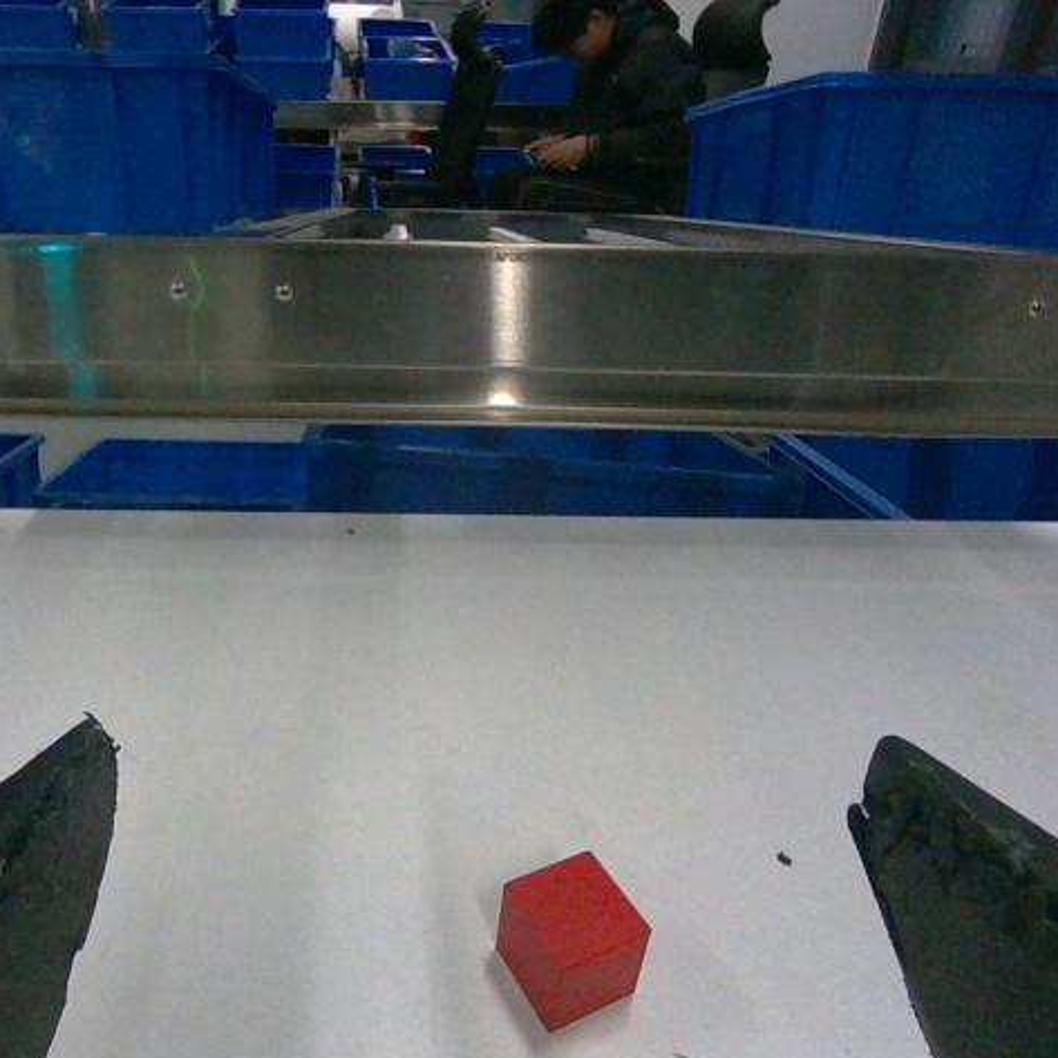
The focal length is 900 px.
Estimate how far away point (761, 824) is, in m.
0.365
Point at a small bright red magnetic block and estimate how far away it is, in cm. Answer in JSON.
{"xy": [573, 938], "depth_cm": 27.6}
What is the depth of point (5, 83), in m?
0.863
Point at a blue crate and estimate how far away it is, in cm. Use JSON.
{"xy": [826, 177], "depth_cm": 92.1}
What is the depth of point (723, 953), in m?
0.310
